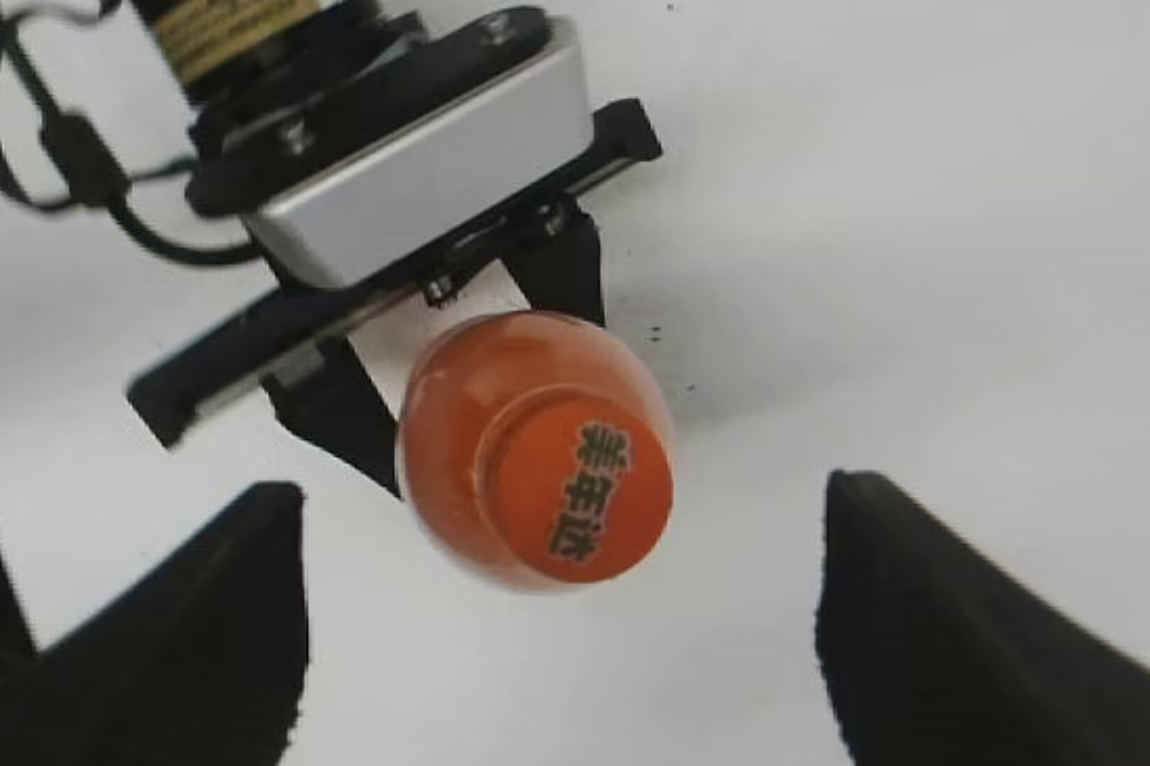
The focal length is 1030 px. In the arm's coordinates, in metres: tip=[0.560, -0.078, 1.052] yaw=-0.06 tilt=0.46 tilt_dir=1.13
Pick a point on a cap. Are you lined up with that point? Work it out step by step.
Cap: pixel (580, 479)
Spot straight below the gripper: (519, 504)
Gap right in the image ≈ 0.009 m
Gap up in the image ≈ 0.004 m
Image right, in the arm's axes = (cos(yaw), sin(yaw)) = (cos(-0.06), sin(-0.06)) = (0.998, -0.060)
Image up, in the arm's axes = (-sin(yaw), cos(yaw)) = (0.060, 0.998)
Move = gap right × image right + gap up × image up = 0.009 × (0.998, -0.060) + 0.004 × (0.060, 0.998) = (0.009, 0.003) m
New position = tip + move = (0.560, -0.078) + (0.009, 0.003) = (0.569, -0.075) m
Distance to move = √(0.009² + 0.003²) = 0.009 m
Lined up (within 0.02 m)? 0.009 < 0.02, so yes
